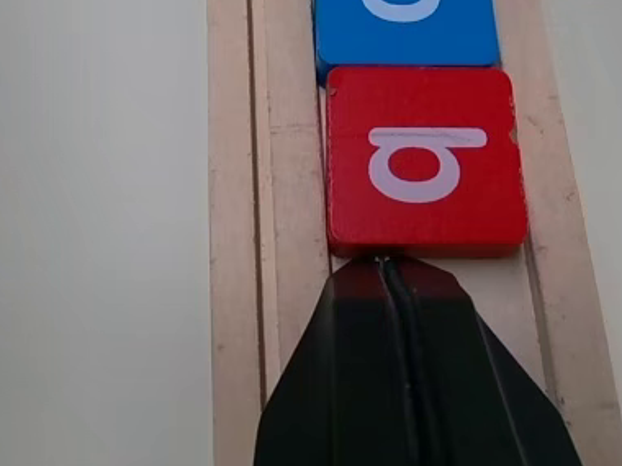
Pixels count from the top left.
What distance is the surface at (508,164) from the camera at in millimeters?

102 mm

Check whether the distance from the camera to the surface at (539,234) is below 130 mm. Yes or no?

Yes

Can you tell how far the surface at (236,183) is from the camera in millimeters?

108 mm

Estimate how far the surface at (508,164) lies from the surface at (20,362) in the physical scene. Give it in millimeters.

89 mm

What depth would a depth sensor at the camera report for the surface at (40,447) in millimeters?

109 mm

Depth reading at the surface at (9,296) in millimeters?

115 mm

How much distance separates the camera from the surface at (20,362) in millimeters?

113 mm

